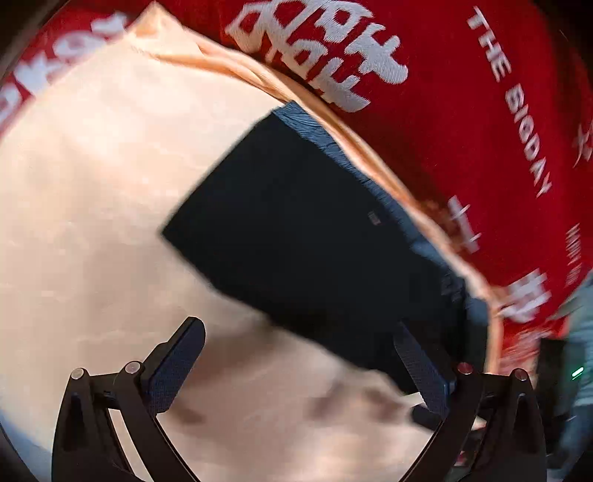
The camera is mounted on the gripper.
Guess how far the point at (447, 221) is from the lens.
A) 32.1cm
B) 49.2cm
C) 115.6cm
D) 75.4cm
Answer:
A)
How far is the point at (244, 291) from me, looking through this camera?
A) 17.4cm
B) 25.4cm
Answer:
A)
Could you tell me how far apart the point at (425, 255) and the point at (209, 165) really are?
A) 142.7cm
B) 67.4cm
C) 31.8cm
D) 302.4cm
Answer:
C)
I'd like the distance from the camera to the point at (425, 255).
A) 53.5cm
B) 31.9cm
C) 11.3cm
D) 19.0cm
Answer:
B)
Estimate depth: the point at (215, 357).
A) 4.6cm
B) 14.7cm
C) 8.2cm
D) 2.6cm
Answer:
B)
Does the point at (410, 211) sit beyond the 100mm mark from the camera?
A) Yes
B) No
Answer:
A)
